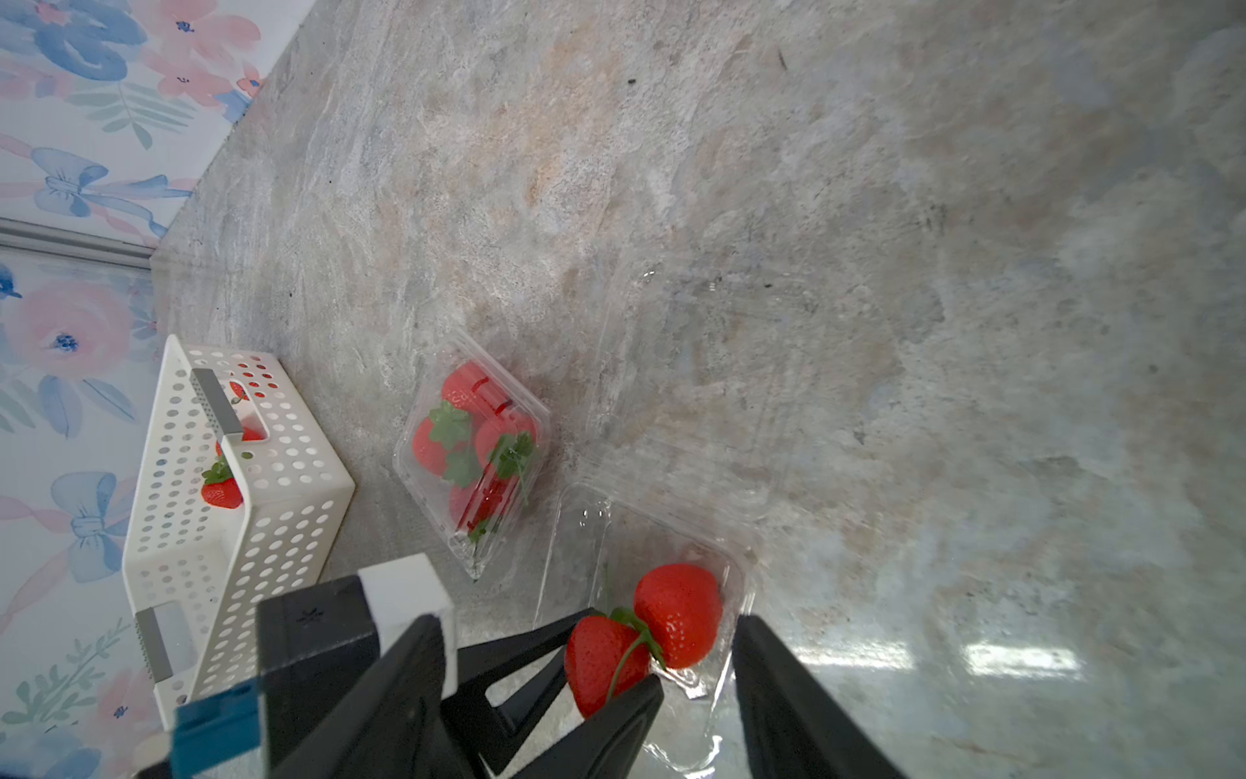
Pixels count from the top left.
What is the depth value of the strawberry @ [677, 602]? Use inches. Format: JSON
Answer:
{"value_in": 7.5}
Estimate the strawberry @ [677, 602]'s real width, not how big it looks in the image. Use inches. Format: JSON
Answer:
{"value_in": 1.4}
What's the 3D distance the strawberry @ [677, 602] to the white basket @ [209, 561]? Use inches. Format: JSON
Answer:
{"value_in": 23.6}
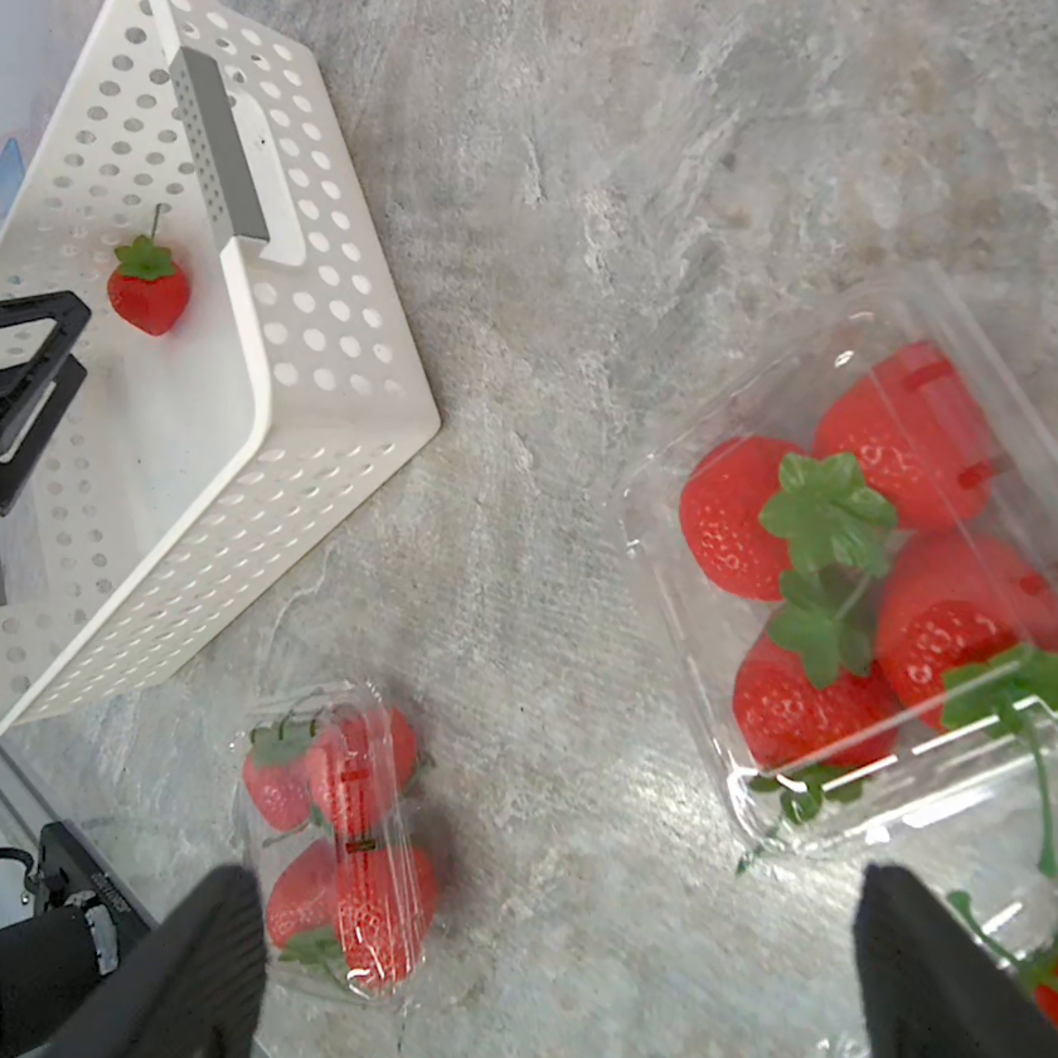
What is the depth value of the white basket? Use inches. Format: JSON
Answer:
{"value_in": 10.3}
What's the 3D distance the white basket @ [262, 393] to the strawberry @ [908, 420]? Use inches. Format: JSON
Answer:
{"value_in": 7.3}
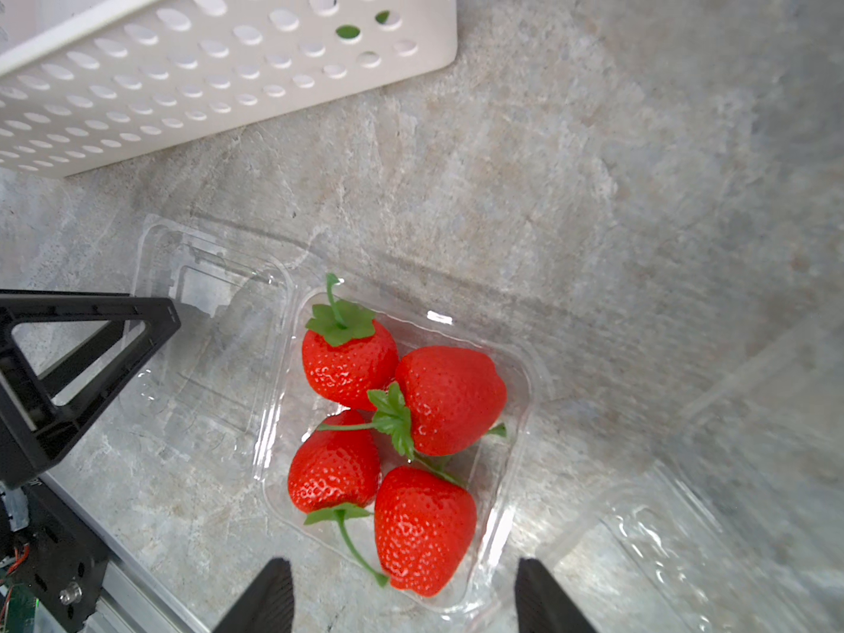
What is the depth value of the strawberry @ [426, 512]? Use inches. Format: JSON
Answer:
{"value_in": 5.6}
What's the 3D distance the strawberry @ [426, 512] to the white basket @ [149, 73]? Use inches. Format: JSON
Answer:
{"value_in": 7.3}
